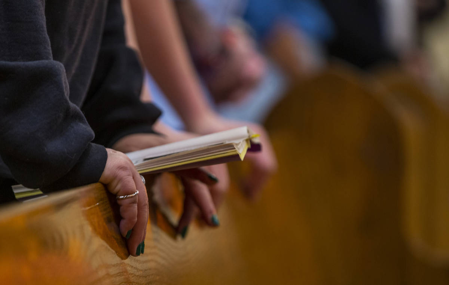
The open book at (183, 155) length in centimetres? About 27.0 cm.
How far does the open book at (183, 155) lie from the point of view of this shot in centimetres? About 75.9 cm.
